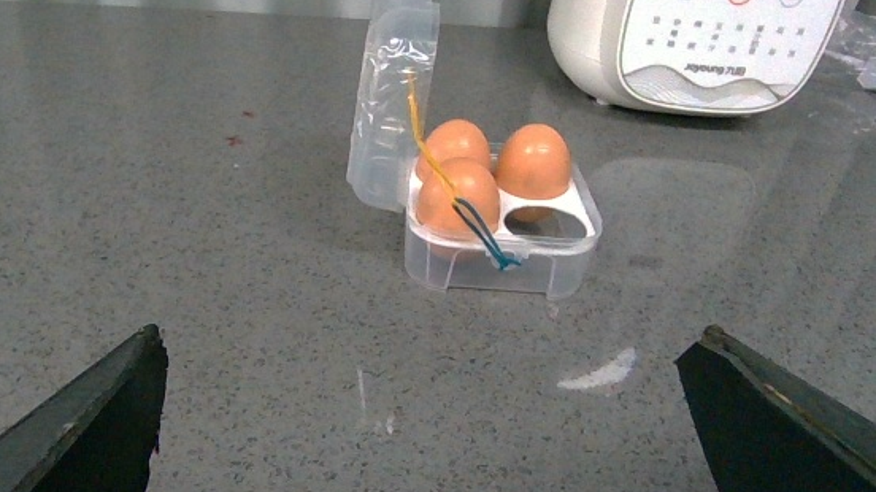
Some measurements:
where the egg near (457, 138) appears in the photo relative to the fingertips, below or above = Above
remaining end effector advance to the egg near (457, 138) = 245 mm
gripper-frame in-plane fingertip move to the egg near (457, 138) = Right: 41 mm, then down: 68 mm
